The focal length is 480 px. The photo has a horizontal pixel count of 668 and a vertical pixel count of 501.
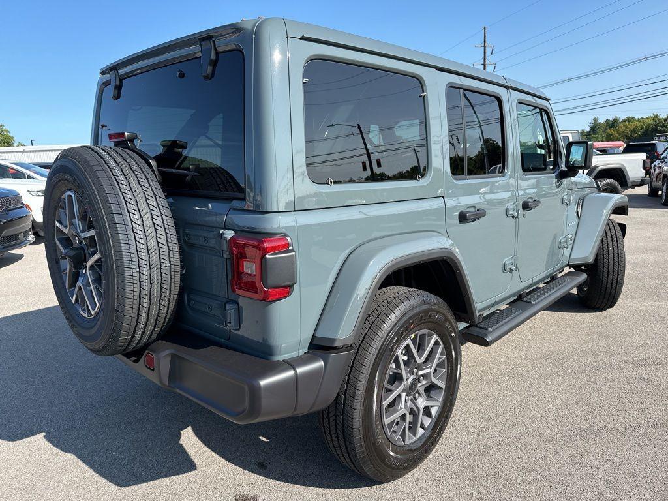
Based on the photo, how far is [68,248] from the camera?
2.40m

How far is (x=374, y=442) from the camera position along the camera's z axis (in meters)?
2.26

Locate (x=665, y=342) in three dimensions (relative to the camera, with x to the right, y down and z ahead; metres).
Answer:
(2.80, 0.78, 4.08)

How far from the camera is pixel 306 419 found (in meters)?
3.10

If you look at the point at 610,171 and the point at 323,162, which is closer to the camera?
the point at 323,162

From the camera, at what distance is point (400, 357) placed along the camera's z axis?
94.7 inches

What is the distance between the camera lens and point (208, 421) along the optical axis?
10.1 feet

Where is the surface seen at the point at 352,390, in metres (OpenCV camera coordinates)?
(0.08, 0.63, 2.17)

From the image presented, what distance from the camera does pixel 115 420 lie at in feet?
10.1

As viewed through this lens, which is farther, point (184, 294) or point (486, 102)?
point (486, 102)

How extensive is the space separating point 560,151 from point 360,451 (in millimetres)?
3143

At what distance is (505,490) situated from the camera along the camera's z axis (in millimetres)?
2365

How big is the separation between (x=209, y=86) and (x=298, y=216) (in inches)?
29.5

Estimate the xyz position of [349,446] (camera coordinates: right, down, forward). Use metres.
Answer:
(0.07, 0.90, 2.21)

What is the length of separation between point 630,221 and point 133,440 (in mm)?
11185

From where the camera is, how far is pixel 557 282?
4.12m

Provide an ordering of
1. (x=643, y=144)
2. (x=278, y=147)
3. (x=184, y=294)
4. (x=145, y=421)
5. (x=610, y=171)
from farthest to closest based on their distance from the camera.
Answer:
(x=643, y=144) > (x=610, y=171) > (x=145, y=421) > (x=184, y=294) > (x=278, y=147)

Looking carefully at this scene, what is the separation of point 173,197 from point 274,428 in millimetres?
1544

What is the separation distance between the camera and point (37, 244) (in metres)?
9.43

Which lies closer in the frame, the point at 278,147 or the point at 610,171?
the point at 278,147

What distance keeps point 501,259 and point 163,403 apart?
250 cm

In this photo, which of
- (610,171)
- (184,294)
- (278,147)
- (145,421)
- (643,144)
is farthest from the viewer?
(643,144)

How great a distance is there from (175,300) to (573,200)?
3.61 metres
